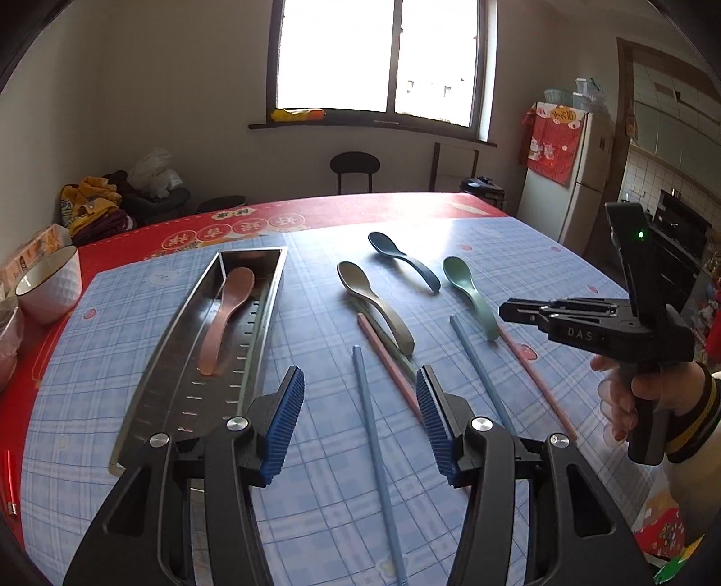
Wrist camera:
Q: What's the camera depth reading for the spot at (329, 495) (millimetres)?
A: In camera coordinates, the spot at (329, 495) has a depth of 144 mm.
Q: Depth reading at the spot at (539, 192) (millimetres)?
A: The spot at (539, 192) is at a depth of 1525 mm.
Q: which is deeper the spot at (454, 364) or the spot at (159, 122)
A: In this photo, of the spot at (454, 364) and the spot at (159, 122), the more distant one is the spot at (159, 122).
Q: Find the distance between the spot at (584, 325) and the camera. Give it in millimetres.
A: The spot at (584, 325) sits 136 mm from the camera.
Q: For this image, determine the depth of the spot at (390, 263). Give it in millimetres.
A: Looking through the camera, the spot at (390, 263) is about 390 mm away.
